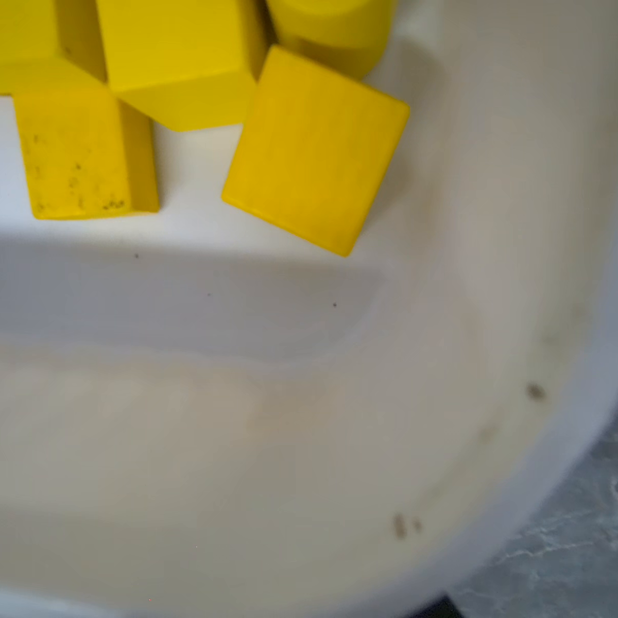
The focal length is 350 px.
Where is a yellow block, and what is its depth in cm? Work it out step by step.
Location: (324, 127)
Edge pixels: (245, 123), (380, 181)
Span in the image = √((380 - 245)² + (181 - 123)²) = 147 px
Physical span ≈ 2.8 cm
Distance from the camera = focal length × physical span / span in the image = 350 × 2.8 / 147 = 6.7 cm
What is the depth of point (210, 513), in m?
0.064
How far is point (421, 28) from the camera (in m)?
0.088
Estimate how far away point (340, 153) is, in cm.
6.6
